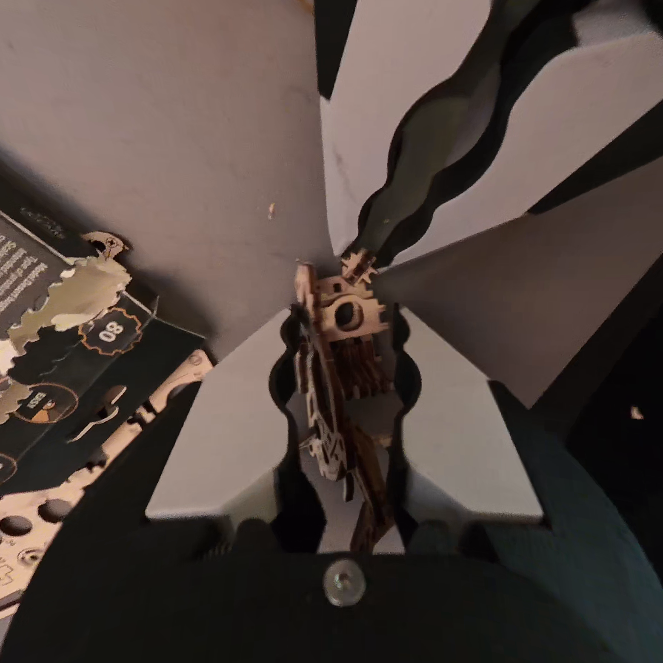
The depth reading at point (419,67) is 7.7 cm.
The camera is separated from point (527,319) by 18.4 cm.
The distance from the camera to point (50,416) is 12.3 cm.
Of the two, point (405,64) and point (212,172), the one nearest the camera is point (405,64).
